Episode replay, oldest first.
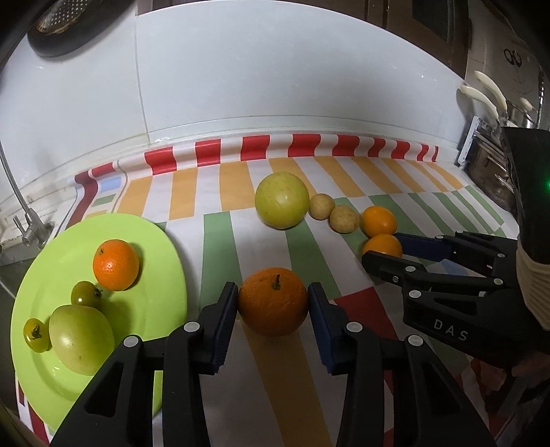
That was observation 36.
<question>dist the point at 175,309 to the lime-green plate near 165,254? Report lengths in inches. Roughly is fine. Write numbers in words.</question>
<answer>Two inches.</answer>
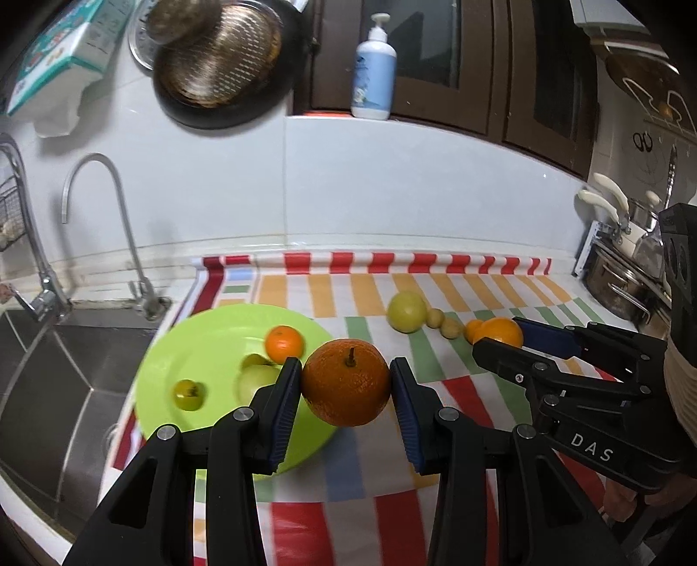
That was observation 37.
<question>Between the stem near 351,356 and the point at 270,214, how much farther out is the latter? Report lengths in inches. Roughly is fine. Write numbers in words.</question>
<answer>Eleven inches.</answer>
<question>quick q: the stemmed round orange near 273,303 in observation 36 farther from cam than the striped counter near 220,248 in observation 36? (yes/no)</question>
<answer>No.</answer>
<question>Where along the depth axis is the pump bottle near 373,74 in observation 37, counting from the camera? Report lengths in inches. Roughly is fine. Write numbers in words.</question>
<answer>Eleven inches.</answer>
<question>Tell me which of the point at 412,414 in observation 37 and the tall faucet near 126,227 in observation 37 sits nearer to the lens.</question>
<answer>The point at 412,414 in observation 37.</answer>
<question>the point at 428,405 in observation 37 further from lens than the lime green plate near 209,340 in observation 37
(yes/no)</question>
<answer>No.</answer>
